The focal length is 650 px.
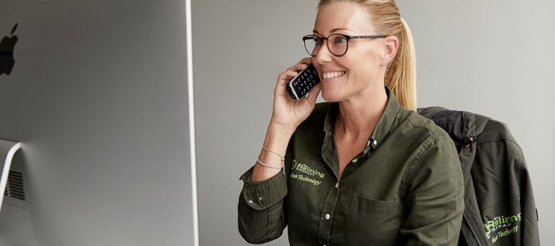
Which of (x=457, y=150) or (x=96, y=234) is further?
(x=457, y=150)

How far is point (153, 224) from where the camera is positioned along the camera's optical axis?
78 cm

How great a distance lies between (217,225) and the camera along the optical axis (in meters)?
4.01

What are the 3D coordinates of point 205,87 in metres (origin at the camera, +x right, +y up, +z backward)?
(-0.43, 0.22, -4.00)

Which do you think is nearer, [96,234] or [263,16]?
[96,234]

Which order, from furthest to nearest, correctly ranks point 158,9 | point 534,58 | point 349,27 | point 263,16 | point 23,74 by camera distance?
point 263,16, point 534,58, point 349,27, point 23,74, point 158,9

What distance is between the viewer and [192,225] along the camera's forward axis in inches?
29.1

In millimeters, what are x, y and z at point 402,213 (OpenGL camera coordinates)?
(296, -214, -1514)

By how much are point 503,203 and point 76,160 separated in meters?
1.27

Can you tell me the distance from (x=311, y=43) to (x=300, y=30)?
7.9 inches

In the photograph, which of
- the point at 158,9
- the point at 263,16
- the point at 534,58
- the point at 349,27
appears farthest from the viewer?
the point at 263,16

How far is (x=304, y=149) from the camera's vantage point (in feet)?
5.61

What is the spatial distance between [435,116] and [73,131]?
1198 mm

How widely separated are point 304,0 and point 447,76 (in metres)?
0.93

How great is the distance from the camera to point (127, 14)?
0.76m

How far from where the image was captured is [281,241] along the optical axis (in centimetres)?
372

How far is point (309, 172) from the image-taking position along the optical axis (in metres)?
1.66

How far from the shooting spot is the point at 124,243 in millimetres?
815

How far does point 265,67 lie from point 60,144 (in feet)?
9.53

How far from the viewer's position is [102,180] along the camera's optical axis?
823mm

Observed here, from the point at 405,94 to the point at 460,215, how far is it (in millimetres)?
409

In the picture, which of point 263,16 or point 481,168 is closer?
point 481,168

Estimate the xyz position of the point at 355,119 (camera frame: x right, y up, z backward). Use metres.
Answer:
(0.20, 0.01, -1.66)
